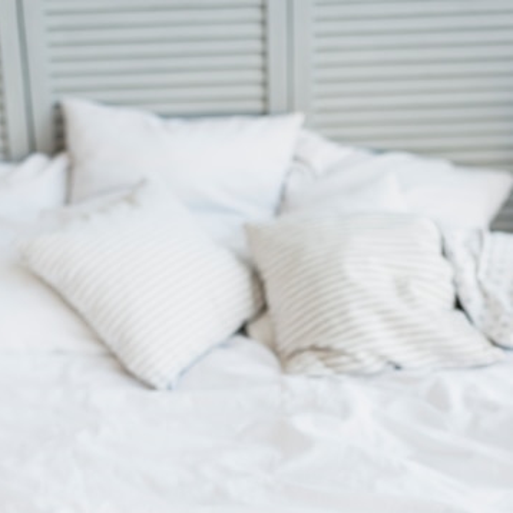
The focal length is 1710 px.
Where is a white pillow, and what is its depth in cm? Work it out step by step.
Location: (363, 297)
Endpoints: (254, 257), (497, 351)
Size in pixels = sqrt((497 - 254)^2 + (351 - 257)^2) = 261 px
Real size ≈ 47.4 cm
Distance = focal length * real size / size in pixels = 1710 * 47.4 / 261 = 310.6 cm
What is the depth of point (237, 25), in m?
3.762
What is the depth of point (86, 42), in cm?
377.6
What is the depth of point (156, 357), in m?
3.038
